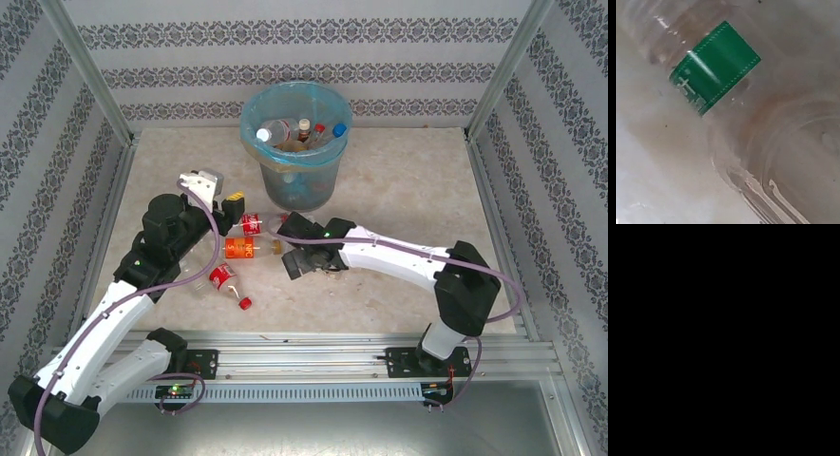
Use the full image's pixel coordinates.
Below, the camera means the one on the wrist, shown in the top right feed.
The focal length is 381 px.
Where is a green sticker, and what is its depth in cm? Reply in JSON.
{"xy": [715, 66], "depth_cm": 12.7}
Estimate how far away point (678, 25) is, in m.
0.129
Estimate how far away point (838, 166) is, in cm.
18.1
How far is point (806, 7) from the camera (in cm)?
17.7
